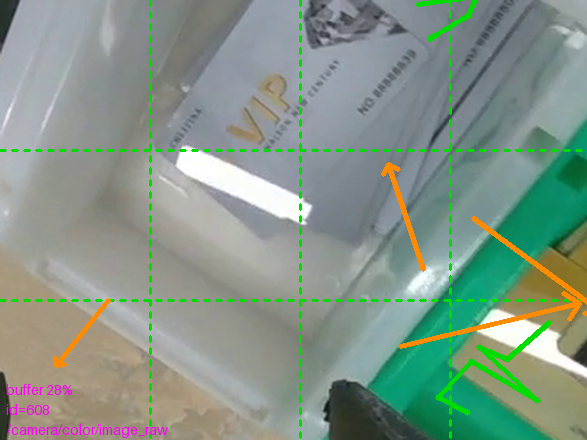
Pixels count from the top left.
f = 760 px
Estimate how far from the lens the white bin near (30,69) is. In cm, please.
19.8cm

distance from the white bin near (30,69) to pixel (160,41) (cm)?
5.1cm

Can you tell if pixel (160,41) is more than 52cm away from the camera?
no

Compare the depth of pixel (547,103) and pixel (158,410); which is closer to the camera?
pixel (547,103)

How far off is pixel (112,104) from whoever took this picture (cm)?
23.4cm

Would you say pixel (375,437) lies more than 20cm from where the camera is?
no

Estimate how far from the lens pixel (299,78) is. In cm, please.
25.0cm

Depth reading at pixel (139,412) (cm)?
32.9cm

